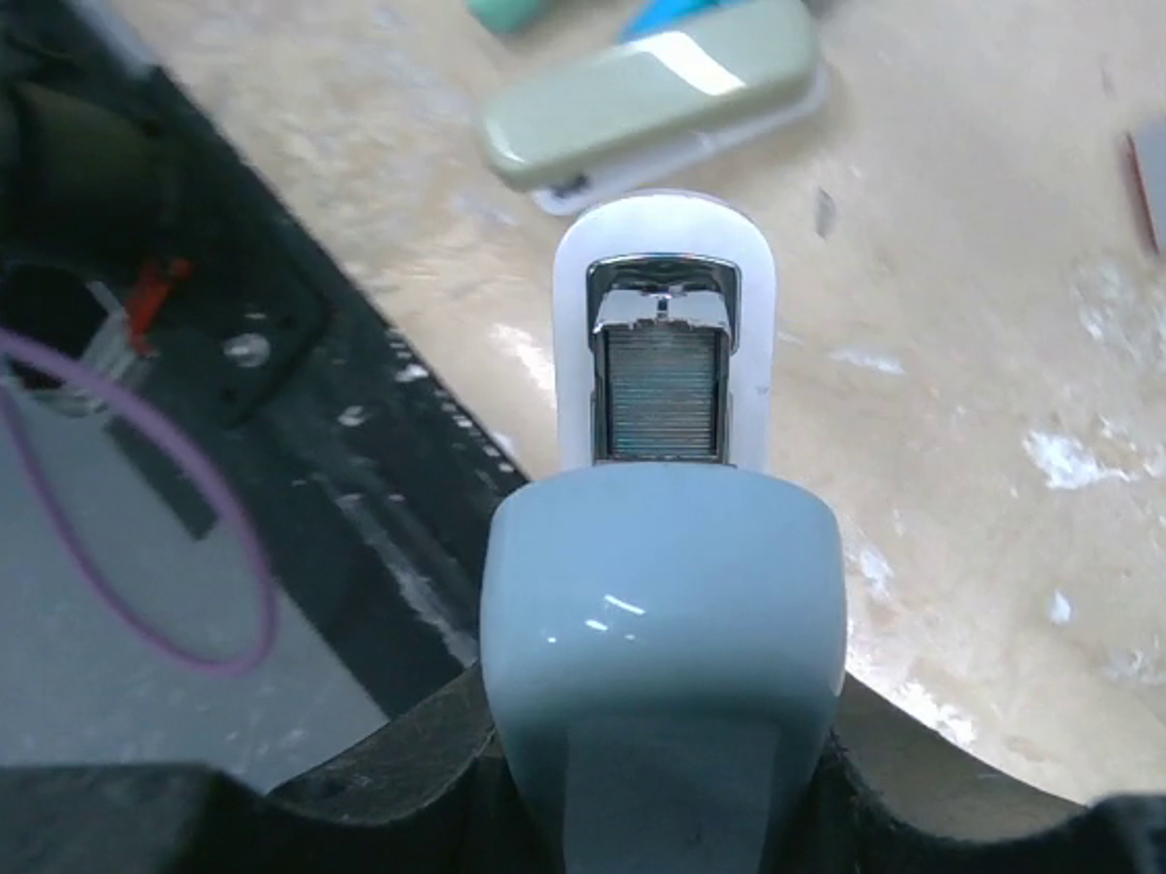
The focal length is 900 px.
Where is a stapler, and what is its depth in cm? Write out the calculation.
Pixel: (601, 125)
Endpoints: (493, 170), (816, 41)
Size in the image = sqrt((816 - 493)^2 + (170 - 41)^2) = 348 px
Physical size ≈ 10.1 cm
Depth = focal length * physical size / size in the image = 900 * 10.1 / 348 = 26.1 cm
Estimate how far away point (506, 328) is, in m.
0.333
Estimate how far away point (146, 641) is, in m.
0.387
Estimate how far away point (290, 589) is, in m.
0.364
